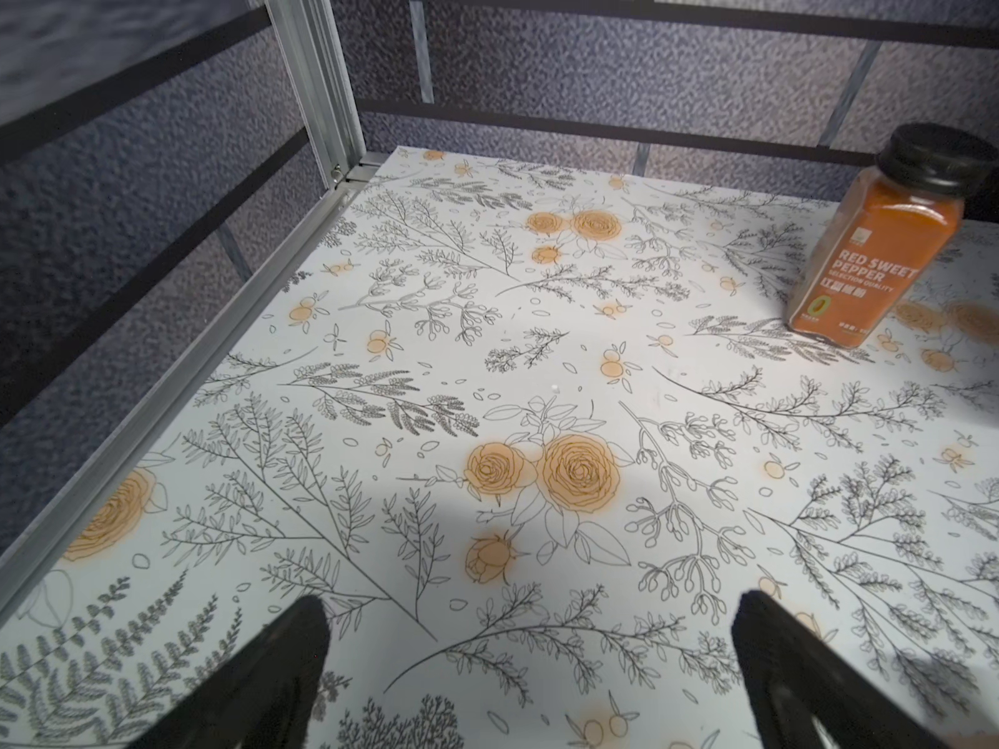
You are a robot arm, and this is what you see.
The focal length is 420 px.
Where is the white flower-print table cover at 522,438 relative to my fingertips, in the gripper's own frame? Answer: left: 0.002 metres, then down: 0.038 metres, then forward: 0.116 metres
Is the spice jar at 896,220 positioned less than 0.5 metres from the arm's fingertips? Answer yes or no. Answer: yes
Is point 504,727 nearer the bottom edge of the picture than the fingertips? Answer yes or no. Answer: yes
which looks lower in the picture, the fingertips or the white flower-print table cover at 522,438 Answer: the fingertips
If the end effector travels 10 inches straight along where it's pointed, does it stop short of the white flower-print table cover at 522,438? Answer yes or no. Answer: no
